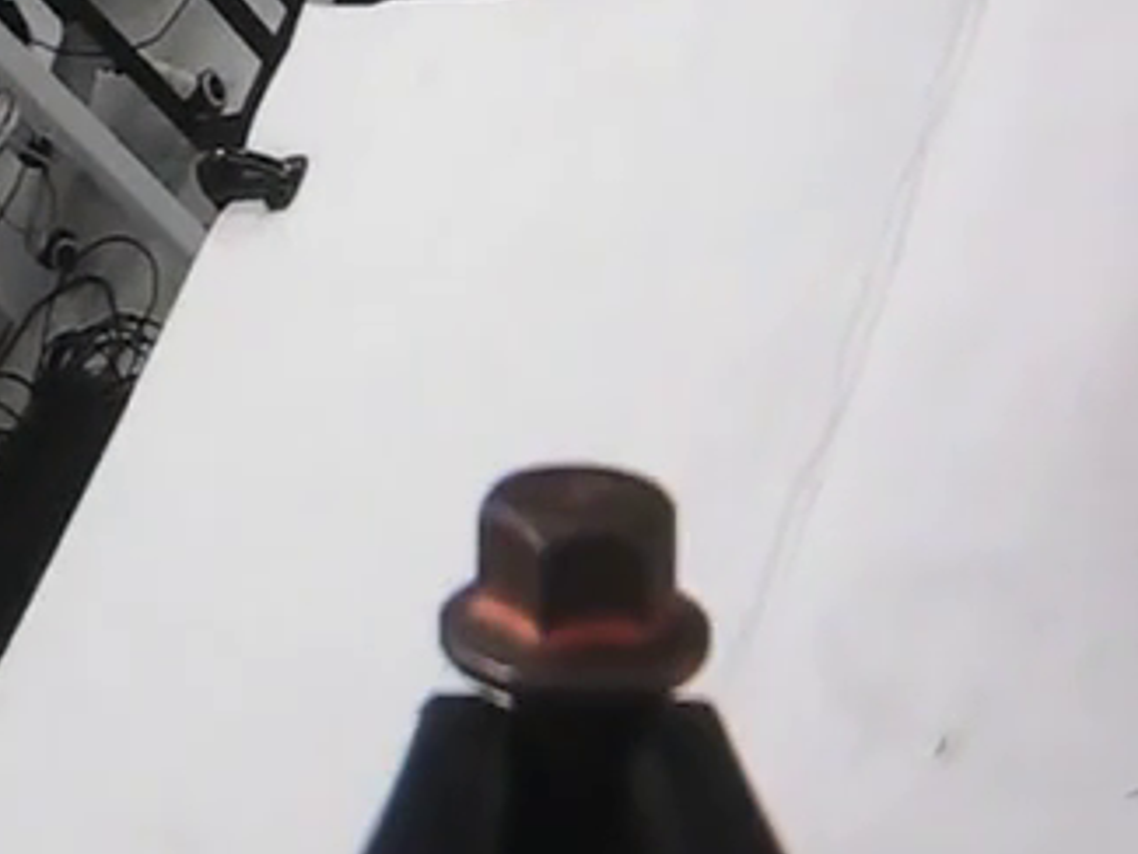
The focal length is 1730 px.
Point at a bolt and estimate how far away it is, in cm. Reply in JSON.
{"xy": [572, 607], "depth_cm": 10.7}
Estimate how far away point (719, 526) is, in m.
0.436
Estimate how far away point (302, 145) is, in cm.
65.4
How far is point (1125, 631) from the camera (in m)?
0.348
